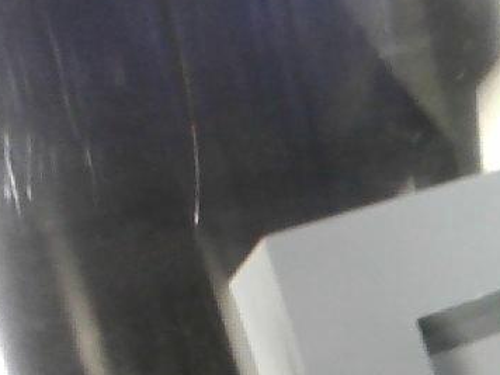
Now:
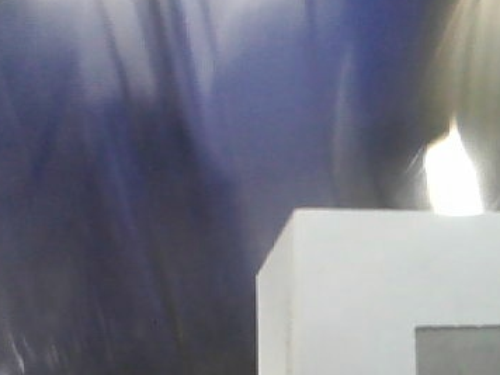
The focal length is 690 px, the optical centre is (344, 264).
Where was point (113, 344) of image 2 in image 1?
[74, 88]
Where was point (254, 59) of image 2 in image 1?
out of view
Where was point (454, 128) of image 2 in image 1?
out of view
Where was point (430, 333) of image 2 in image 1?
moved
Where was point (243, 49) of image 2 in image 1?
out of view
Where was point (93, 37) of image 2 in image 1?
out of view
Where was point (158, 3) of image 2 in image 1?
out of view
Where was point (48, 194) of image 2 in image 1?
out of view
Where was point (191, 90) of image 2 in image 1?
out of view
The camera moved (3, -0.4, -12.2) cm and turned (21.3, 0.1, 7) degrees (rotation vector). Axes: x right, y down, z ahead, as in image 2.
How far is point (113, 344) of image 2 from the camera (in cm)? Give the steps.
Match in image 1: (74, 88)
Lens distortion: small
Without the rotation = (74, 88) rotated by (-21.3, -0.1, -7) degrees = (73, 382)
Shift in x = 73 - 113 = -40 px
Pixels from centre = 73 - 344 = -271 px
Depth = (focal length * move right - pixels from centre * move ahead) / shift = (690 * 3 - (-271) * (-12.2)) / (-40) = (2070 - 3306.2) / (-40) = -1236.2 / (-40) = 30.9 cm
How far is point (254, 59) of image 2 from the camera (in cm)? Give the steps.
Match in image 1: out of view, so can't triangulate
Estimated depth ≈ 40.9 cm
